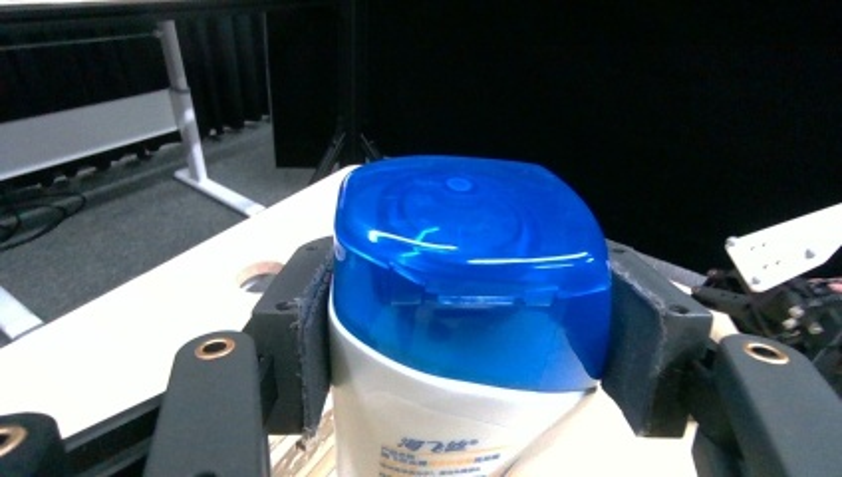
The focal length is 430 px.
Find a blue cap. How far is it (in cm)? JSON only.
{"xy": [471, 273], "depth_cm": 6.8}
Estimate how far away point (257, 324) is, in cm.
7.1
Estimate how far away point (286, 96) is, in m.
1.534
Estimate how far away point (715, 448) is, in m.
0.066
